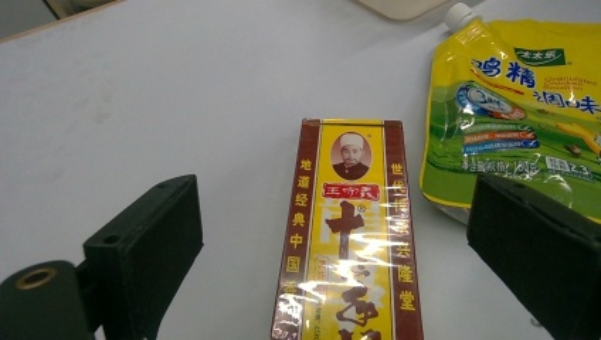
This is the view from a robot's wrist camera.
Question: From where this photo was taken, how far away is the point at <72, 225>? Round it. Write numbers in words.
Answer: eighteen centimetres

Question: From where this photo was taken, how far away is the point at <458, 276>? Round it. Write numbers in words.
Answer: fifteen centimetres

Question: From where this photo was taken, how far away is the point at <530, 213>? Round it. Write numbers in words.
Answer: seven centimetres

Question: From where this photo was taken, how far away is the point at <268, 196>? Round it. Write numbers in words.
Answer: eighteen centimetres

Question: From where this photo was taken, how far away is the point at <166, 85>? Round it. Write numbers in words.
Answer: twenty-five centimetres

